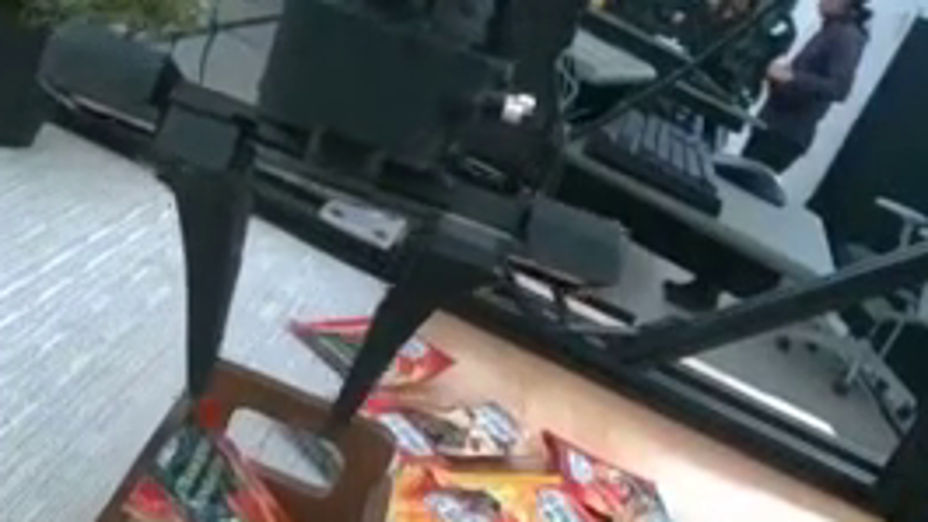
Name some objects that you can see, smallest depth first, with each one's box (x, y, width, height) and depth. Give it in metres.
red tea packet: [543, 431, 119, 87], 0.594 m
black keyboard: [585, 112, 136, 105], 1.232 m

